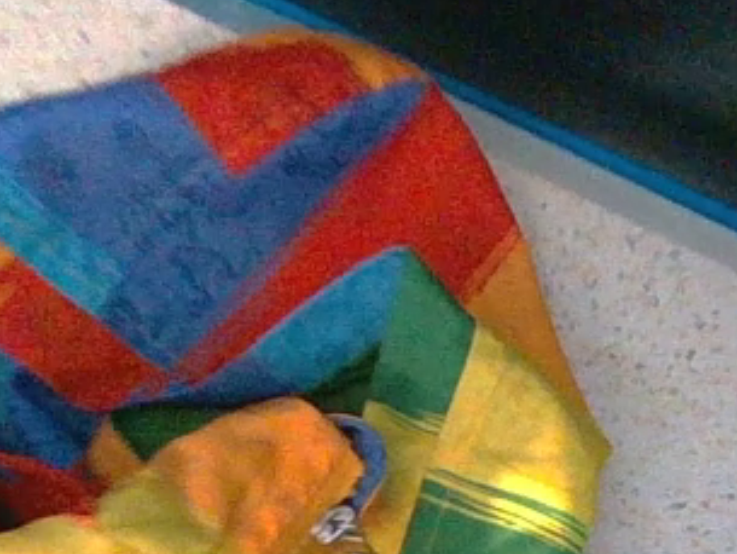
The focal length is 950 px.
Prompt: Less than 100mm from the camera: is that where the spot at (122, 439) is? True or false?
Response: false

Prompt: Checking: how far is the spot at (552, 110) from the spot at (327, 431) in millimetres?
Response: about 178mm

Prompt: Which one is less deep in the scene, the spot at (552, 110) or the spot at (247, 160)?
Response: the spot at (247, 160)

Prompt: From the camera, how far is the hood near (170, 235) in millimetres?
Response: about 312mm

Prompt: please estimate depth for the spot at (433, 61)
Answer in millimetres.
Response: about 386mm

